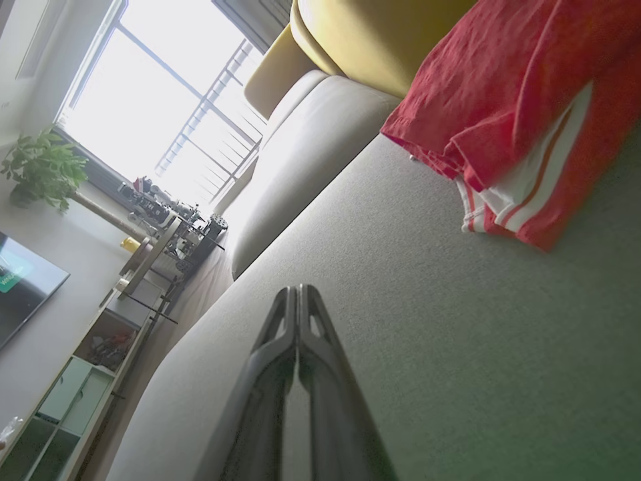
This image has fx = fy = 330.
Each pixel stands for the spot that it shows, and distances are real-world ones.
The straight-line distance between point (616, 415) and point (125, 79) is four hundred sixteen centimetres.
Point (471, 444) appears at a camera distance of fifteen centimetres.
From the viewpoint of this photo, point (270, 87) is two hundred forty-nine centimetres away.
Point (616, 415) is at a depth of twelve centimetres.
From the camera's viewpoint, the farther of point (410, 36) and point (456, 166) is point (410, 36).
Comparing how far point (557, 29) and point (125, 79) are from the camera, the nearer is point (557, 29).
